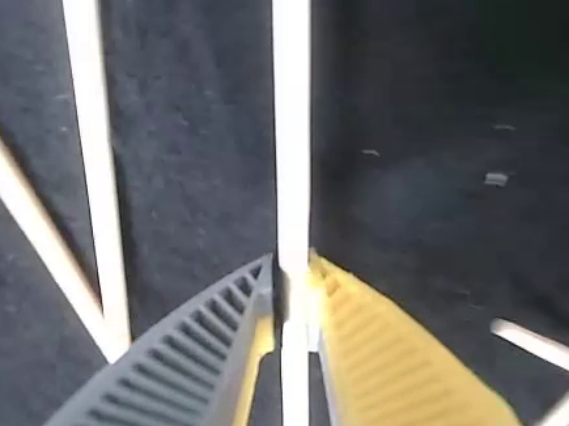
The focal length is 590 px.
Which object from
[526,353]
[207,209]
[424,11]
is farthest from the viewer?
[526,353]

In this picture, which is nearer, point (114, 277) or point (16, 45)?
point (16, 45)

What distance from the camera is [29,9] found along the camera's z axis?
11.2 centimetres

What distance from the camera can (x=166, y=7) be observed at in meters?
0.11

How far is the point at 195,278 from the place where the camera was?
0.16 metres

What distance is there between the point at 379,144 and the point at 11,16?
0.08 meters

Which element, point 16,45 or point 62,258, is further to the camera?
point 62,258

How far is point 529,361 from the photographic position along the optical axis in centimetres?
18.1

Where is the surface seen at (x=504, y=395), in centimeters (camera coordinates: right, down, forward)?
(7.1, 5.8, 19.2)

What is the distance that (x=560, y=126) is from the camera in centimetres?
13.1

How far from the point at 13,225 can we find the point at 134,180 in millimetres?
32

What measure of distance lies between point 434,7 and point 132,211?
0.267 feet

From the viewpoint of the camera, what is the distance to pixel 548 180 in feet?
0.46

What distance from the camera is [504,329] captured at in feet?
0.56

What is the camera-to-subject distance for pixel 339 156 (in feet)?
0.44

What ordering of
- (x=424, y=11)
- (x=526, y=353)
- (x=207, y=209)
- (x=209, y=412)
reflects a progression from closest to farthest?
(x=209, y=412) → (x=424, y=11) → (x=207, y=209) → (x=526, y=353)

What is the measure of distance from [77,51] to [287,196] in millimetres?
51

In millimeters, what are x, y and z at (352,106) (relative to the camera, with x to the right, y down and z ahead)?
(15, -23, 126)

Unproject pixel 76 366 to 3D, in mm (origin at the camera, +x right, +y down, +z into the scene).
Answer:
(-59, 43, 175)

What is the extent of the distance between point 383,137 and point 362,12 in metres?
0.03

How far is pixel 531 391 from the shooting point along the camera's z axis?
0.19 m

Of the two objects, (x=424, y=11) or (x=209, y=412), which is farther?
(x=424, y=11)
